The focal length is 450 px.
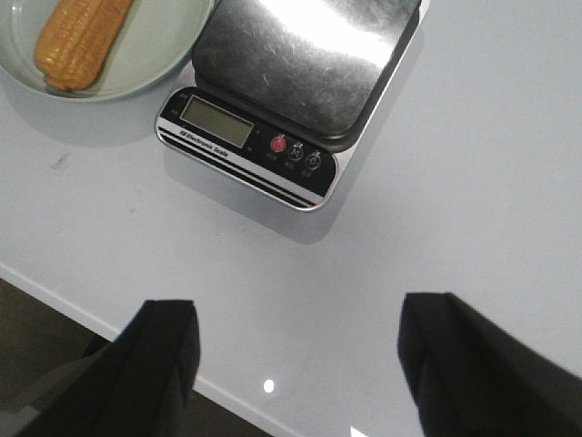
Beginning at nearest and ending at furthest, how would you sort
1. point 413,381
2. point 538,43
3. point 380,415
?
point 413,381
point 380,415
point 538,43

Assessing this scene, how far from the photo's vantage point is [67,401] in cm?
7.9

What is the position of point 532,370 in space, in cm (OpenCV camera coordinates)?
(4.3, 2.9, 8.0)

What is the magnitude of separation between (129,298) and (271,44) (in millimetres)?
218

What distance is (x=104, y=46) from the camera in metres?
0.36

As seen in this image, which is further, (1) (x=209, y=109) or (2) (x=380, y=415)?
(1) (x=209, y=109)

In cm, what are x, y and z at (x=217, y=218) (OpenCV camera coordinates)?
(-5.5, 0.9, 34.9)

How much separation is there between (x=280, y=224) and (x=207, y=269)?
0.07 metres

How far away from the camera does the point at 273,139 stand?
0.33m

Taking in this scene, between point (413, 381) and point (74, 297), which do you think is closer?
point (413, 381)

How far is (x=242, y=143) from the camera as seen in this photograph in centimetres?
33.4

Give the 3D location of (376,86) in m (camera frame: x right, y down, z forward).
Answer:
(0.064, -0.087, 0.323)

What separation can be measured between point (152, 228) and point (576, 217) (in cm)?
31.9

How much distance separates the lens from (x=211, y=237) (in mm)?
347

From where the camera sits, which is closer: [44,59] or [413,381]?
[413,381]

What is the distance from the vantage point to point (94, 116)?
373 mm

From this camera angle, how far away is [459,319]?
0.326 ft

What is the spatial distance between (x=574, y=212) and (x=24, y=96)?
447 mm

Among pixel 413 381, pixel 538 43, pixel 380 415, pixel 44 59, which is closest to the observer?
pixel 413 381

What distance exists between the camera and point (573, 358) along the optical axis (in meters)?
0.31

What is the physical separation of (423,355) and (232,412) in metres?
0.27

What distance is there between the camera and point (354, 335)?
0.33 meters

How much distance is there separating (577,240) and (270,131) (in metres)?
0.24
